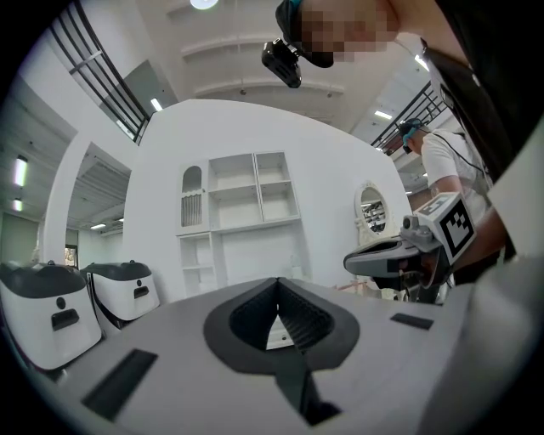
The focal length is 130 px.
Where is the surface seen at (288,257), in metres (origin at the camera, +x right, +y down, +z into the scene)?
(0.134, 0.379, 1.168)

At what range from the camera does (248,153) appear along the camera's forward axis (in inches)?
41.95

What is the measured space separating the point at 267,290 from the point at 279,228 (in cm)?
113.3

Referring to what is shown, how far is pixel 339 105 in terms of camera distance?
3691mm

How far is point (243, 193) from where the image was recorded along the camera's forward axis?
1125 millimetres

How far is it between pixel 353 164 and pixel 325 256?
1259 millimetres

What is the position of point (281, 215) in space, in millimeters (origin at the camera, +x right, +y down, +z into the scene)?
(73, -18, 1233)

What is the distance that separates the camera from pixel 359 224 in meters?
1.280

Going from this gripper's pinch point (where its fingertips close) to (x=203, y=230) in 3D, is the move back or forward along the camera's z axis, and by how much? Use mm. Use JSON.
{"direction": "forward", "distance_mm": 777}

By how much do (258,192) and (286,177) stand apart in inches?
13.12

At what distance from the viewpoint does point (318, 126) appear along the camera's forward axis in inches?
62.39

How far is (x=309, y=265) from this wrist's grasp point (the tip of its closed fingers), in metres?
0.908

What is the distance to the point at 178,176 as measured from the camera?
0.962 metres

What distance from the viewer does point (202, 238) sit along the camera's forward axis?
1091mm

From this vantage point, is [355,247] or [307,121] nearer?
[355,247]

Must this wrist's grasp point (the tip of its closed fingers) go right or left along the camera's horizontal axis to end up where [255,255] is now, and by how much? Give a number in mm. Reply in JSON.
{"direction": "left", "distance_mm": 179}

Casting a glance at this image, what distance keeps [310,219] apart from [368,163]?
1.323 meters

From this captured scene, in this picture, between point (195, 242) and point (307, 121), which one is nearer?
point (195, 242)

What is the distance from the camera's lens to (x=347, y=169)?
1.460m

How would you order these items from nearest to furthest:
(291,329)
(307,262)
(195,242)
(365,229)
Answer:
(291,329), (307,262), (195,242), (365,229)

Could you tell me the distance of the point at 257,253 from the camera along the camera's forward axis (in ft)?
3.772

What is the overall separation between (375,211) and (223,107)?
8.472 ft

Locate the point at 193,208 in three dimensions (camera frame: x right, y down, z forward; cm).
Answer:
(-63.4, -6.8, 91.8)

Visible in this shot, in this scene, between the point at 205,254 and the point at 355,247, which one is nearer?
the point at 205,254

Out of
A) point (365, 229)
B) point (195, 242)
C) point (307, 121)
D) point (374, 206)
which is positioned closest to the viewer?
point (195, 242)

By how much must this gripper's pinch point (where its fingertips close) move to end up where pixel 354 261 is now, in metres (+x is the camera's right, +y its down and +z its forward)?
(0.107, 0.009, 0.052)

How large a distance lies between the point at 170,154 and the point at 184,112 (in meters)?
0.917
